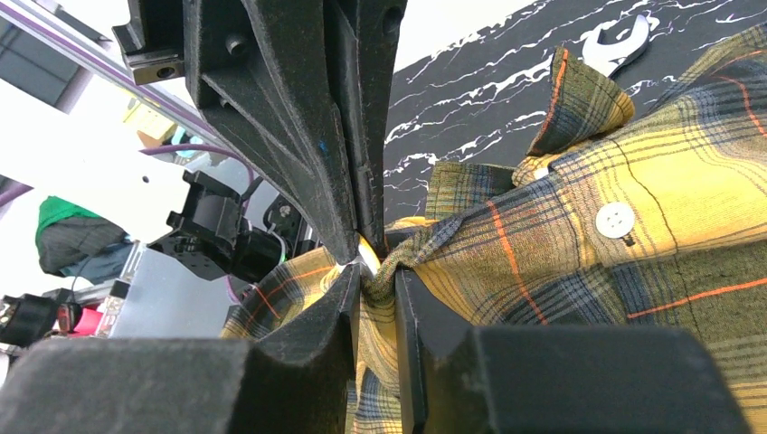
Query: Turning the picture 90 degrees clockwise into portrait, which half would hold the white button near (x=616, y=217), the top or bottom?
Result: Bottom
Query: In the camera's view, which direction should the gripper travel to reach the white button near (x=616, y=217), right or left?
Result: Right
